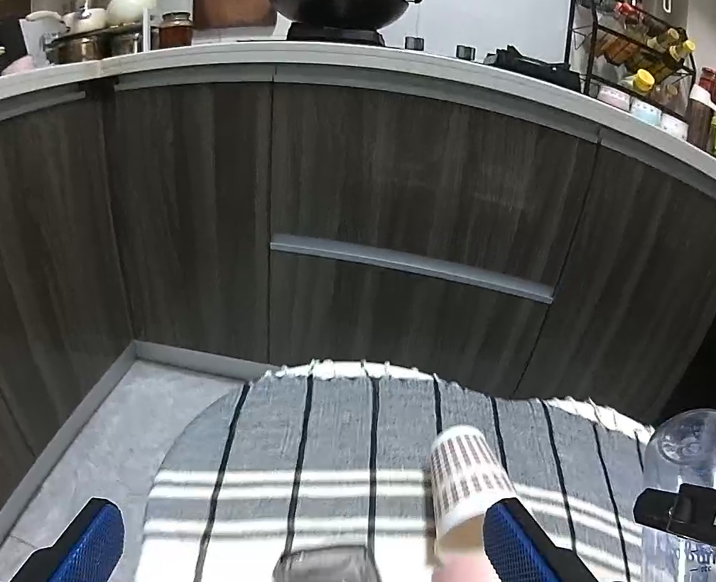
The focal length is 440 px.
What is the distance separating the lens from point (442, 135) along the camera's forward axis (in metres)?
0.741

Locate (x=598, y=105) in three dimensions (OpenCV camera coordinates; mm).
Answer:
(427, -347, 643)

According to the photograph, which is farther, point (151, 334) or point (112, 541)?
point (151, 334)

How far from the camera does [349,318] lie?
3.100ft

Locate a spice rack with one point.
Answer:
[636, 52]

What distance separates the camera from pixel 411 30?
112.6 centimetres

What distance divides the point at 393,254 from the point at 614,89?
0.740m

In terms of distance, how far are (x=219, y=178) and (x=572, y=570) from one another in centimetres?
87.2

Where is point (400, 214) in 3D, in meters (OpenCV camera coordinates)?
(0.081, -0.147, 0.825)

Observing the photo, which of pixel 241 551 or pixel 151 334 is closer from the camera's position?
pixel 241 551

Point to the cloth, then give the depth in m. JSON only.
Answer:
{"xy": [238, 536], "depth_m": 0.270}

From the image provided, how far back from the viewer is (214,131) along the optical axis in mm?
783

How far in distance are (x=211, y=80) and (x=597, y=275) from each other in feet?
2.743

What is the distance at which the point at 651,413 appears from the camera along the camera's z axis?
914 millimetres

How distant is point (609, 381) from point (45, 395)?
4.145ft

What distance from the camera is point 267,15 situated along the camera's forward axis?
111.7cm

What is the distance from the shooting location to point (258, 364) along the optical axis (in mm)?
1048

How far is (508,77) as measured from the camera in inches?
25.76

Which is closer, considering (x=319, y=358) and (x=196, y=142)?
(x=196, y=142)

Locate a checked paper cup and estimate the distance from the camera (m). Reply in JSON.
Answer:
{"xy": [465, 486], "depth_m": 0.273}
